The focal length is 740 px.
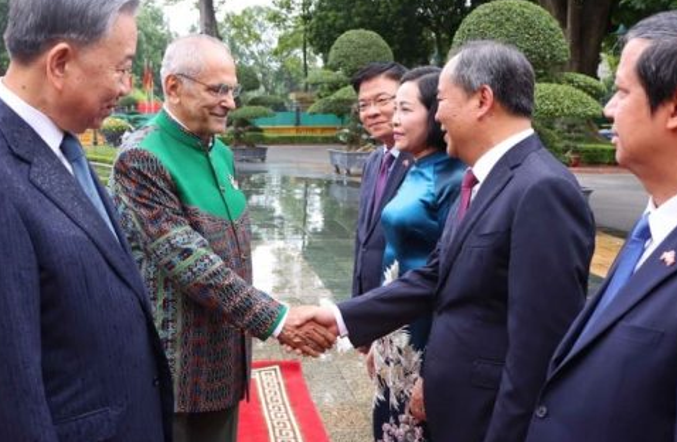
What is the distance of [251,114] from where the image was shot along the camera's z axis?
68.5ft

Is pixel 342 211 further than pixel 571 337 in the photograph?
Yes

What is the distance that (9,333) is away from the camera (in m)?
1.31

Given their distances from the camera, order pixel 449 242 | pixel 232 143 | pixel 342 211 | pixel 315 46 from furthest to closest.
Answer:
pixel 315 46 → pixel 232 143 → pixel 342 211 → pixel 449 242

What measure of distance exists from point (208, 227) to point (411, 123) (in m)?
0.84

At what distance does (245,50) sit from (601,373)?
57287 mm

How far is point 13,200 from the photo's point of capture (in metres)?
1.35

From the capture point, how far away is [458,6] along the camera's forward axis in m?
25.2

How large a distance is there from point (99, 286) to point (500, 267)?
1038 mm

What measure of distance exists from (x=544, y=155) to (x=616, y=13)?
66.6ft

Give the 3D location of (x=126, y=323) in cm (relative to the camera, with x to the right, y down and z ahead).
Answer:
(-44, 21, 154)

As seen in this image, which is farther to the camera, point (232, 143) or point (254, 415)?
point (232, 143)

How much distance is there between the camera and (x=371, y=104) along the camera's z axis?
3.28 m

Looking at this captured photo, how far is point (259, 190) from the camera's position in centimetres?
1427

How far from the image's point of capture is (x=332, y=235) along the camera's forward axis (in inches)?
364

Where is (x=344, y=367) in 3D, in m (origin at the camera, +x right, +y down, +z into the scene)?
(0.04, 0.93, 4.74)

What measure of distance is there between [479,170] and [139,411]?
1.15 metres

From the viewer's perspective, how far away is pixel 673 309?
130 cm

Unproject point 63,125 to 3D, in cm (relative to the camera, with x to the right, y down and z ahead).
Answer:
(-58, -20, 154)

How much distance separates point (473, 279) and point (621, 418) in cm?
67

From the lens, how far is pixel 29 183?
4.61ft

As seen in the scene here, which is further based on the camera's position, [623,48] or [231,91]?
[231,91]

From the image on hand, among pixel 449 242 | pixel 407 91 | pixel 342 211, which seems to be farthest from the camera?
pixel 342 211
